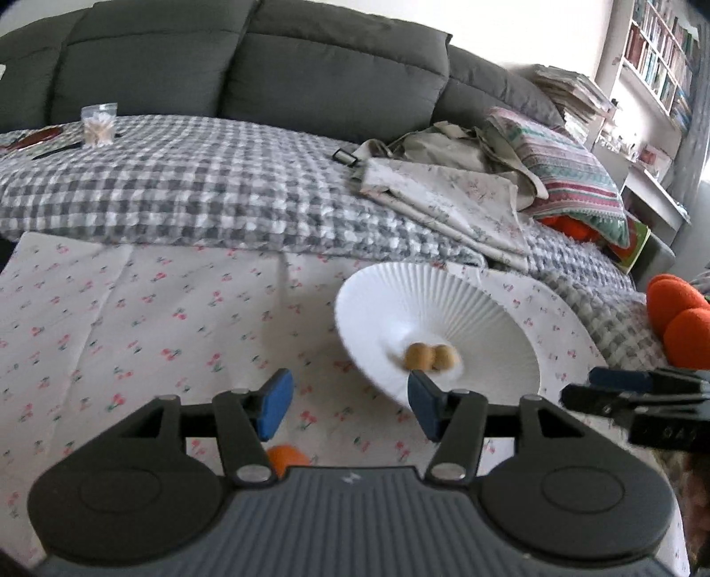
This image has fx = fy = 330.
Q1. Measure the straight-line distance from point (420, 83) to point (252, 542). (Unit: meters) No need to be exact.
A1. It's about 0.99 m.

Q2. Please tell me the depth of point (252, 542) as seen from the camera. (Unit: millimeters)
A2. I'd estimate 41 mm.

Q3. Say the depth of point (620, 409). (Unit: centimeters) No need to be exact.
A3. About 19 cm from the camera.

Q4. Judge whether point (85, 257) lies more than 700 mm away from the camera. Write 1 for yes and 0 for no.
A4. 0

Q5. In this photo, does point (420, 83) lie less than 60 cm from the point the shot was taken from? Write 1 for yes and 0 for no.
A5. 0

